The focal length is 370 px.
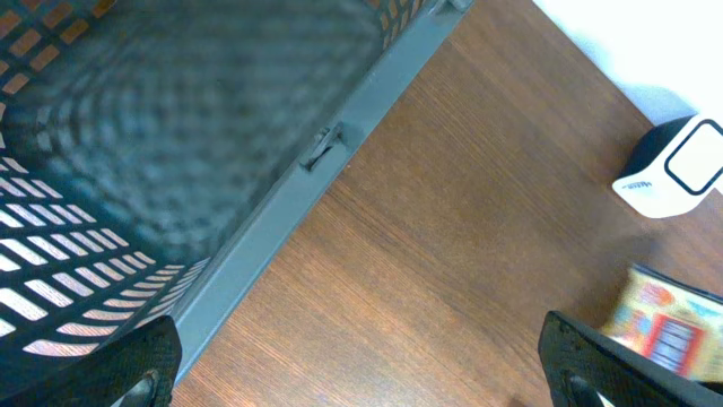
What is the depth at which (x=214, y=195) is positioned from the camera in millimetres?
378

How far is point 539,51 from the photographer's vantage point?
52.7cm

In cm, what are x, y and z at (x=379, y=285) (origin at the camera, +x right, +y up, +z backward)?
(2.0, -9.7, -44.0)

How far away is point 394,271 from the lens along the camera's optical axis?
1.462 ft

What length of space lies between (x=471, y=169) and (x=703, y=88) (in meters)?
0.321

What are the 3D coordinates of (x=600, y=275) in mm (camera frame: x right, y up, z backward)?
(336, -101, -513)

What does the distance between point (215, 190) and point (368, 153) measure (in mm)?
183

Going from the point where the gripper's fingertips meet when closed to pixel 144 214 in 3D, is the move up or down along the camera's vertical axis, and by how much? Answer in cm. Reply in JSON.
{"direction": "up", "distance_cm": 2.4}

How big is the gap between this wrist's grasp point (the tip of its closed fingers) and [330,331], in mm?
347

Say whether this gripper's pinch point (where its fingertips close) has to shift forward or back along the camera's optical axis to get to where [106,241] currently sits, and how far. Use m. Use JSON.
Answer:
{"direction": "forward", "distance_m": 0.235}

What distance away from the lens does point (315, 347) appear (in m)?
0.416

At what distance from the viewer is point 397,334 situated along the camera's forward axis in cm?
44.0

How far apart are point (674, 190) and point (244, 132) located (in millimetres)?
549

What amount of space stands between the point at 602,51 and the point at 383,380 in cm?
54.8

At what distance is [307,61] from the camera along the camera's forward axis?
1.368ft

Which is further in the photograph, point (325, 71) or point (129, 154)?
point (325, 71)

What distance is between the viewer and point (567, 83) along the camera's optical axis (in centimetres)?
53.4

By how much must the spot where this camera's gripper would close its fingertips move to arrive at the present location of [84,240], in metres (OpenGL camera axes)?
(-0.236, 0.003, -0.214)

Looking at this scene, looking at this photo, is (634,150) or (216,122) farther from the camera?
(634,150)

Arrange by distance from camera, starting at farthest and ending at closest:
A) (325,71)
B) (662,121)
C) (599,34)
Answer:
(662,121)
(599,34)
(325,71)

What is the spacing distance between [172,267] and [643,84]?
2.164ft

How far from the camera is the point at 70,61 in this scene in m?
0.362

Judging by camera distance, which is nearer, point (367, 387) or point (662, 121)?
point (367, 387)

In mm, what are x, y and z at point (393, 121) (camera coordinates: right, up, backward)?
(40, 104, -464)

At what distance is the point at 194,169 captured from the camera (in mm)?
377

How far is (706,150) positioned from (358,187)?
1.515ft

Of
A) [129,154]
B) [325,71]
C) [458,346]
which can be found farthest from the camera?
[458,346]
